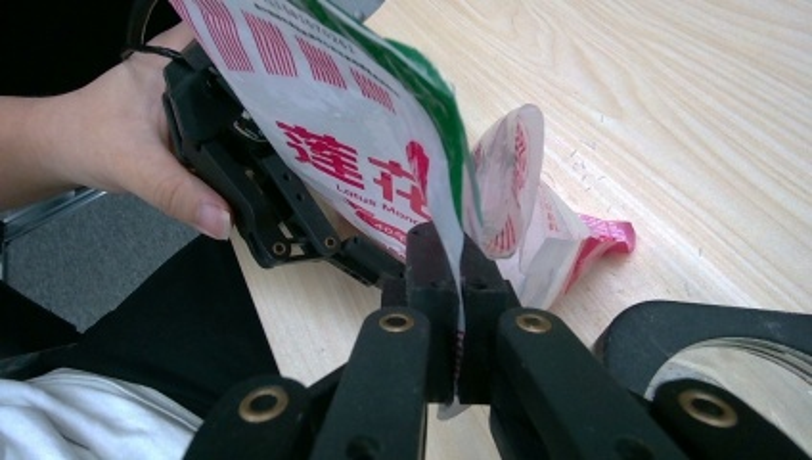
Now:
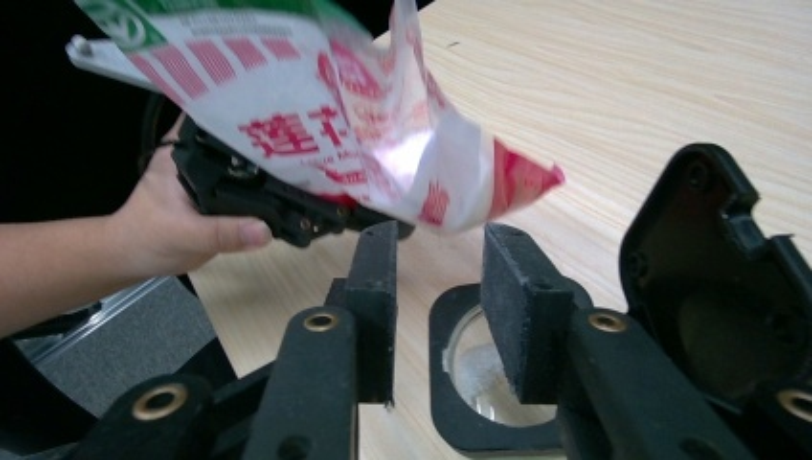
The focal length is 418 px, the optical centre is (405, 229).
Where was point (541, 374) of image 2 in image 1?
on the gripper
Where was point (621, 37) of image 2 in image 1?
out of view
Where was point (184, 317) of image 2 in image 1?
hidden
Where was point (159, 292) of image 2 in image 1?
hidden
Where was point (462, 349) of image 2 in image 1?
hidden
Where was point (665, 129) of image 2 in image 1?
out of view
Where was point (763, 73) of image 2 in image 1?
out of view
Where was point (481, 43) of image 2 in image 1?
out of view
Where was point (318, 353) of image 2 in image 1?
on the gripper
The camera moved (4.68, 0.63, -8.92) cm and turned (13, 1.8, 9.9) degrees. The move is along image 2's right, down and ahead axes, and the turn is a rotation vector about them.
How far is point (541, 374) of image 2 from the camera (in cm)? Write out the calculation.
Same point in image 1: it moves with the camera, so can't triangulate
Depth by eye ≈ 7.8 cm
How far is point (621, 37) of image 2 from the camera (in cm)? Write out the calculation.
Same point in image 1: out of view, so can't triangulate
Depth by eye ≈ 42.2 cm
